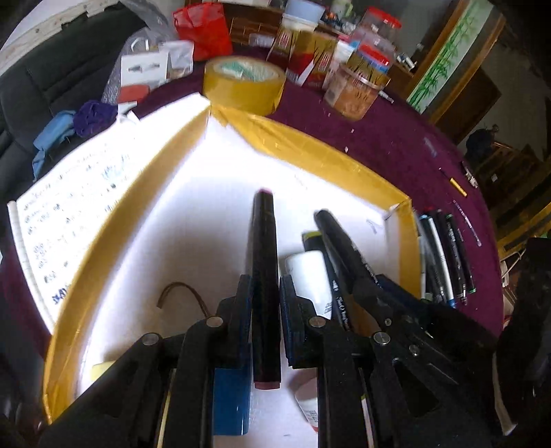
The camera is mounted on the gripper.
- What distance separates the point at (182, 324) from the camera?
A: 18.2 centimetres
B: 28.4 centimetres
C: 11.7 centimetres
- C: 11.7 centimetres
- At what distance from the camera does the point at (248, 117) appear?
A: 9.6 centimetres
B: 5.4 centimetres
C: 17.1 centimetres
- C: 17.1 centimetres
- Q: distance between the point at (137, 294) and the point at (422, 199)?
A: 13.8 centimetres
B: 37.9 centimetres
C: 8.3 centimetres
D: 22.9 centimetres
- B: 37.9 centimetres
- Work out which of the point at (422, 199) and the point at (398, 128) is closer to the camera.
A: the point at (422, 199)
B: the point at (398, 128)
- A: the point at (422, 199)
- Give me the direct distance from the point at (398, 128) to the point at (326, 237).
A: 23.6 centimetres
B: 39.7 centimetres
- B: 39.7 centimetres
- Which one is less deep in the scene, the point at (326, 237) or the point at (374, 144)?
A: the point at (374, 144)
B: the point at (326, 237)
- B: the point at (326, 237)
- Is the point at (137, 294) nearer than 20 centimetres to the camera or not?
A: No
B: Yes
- B: Yes
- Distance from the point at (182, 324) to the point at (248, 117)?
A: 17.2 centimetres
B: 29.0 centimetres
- A: 17.2 centimetres
